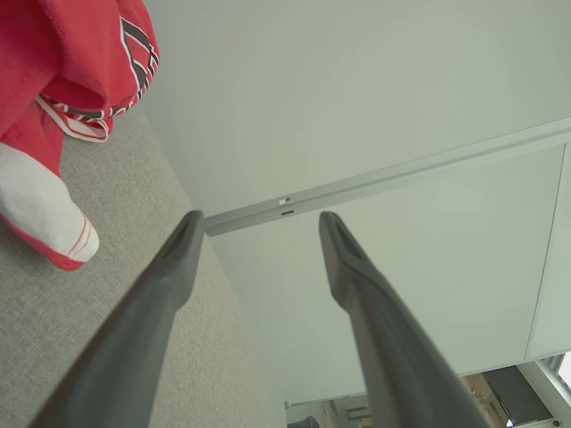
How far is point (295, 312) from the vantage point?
3.380ft

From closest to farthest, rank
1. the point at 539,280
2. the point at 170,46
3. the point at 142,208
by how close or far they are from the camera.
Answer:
the point at 142,208
the point at 170,46
the point at 539,280

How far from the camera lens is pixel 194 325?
336 millimetres

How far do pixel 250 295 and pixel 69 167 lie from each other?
0.83m

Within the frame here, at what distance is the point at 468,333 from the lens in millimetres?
1017

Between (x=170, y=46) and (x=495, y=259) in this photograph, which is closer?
(x=170, y=46)

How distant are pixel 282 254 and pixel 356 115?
44.5cm

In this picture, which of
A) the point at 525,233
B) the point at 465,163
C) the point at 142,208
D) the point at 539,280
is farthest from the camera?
the point at 539,280

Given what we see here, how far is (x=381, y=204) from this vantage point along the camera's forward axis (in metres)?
0.83

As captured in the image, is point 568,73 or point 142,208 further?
point 568,73

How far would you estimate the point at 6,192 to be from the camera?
4.54 inches

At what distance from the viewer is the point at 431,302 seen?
38.51 inches

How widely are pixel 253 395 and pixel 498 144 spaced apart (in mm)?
766

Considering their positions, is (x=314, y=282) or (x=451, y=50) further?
(x=314, y=282)

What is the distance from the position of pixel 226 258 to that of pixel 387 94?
61.5cm

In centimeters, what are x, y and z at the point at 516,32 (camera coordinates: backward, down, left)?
(-59.3, -36.0, -45.7)

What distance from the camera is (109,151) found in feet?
0.85

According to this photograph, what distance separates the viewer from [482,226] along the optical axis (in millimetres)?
835

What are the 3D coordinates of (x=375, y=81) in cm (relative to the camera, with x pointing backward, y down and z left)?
(-65.0, -29.2, -19.6)

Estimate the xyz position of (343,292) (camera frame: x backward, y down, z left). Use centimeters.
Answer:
(-8.7, 2.3, -1.6)

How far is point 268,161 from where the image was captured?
730mm

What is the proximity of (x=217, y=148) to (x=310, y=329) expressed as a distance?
0.73 m

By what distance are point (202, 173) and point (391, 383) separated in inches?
28.57
